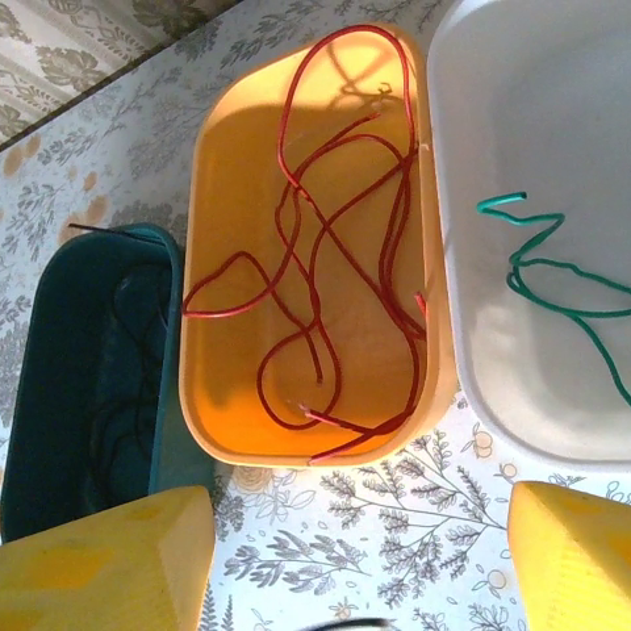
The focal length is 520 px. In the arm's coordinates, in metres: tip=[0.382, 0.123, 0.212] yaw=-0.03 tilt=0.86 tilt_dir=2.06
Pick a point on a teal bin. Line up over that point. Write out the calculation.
Teal bin: at (101, 439)
Spot straight below the gripper: (553, 474)
Gap right in the picture ≈ -0.349 m
Gap up in the picture ≈ 0.029 m
Picture right, in the arm's axes = (cos(yaw), sin(yaw)) = (cos(-0.03), sin(-0.03)) = (1.000, -0.030)
Picture up, in the arm's axes = (-sin(yaw), cos(yaw)) = (0.030, 1.000)
Move = gap right × picture right + gap up × picture up = -0.349 × (1.000, -0.030) + 0.029 × (0.030, 1.000) = (-0.348, 0.039) m
Target = tip + move = (0.382, 0.123) + (-0.348, 0.039) = (0.034, 0.162) m
Length of the move = √((-0.348)² + 0.039²) = 0.350 m
Lined up already (within 0.02 m)? 0.350 ≥ 0.02, so no
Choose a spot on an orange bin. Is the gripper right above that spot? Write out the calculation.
Orange bin: at (352, 79)
Spot straight below the gripper: (553, 474)
Gap right in the picture ≈ -0.078 m
Gap up in the picture ≈ 0.229 m
Picture right, in the arm's axes = (cos(yaw), sin(yaw)) = (cos(-0.03), sin(-0.03)) = (1.000, -0.030)
Picture up, in the arm's axes = (-sin(yaw), cos(yaw)) = (0.030, 1.000)
Move = gap right × picture right + gap up × picture up = -0.078 × (1.000, -0.030) + 0.229 × (0.030, 1.000) = (-0.071, 0.231) m
Target = tip + move = (0.382, 0.123) + (-0.071, 0.231) = (0.311, 0.354) m
Length of the move = √((-0.071)² + 0.231²) = 0.242 m
Lined up (within 0.02 m)? 0.242 ≥ 0.02, so no
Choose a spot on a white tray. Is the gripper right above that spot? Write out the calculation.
White tray: at (571, 101)
Spot straight below the gripper: (553, 474)
Gap right in the picture ≈ 0.035 m
Gap up in the picture ≈ 0.198 m
Picture right, in the arm's axes = (cos(yaw), sin(yaw)) = (cos(-0.03), sin(-0.03)) = (1.000, -0.030)
Picture up, in the arm's axes = (-sin(yaw), cos(yaw)) = (0.030, 1.000)
Move = gap right × picture right + gap up × picture up = 0.035 × (1.000, -0.030) + 0.198 × (0.030, 1.000) = (0.041, 0.197) m
Target = tip + move = (0.382, 0.123) + (0.041, 0.197) = (0.423, 0.320) m
Length of the move = √(0.041² + 0.197²) = 0.201 m
Lined up (within 0.02 m)? 0.201 ≥ 0.02, so no
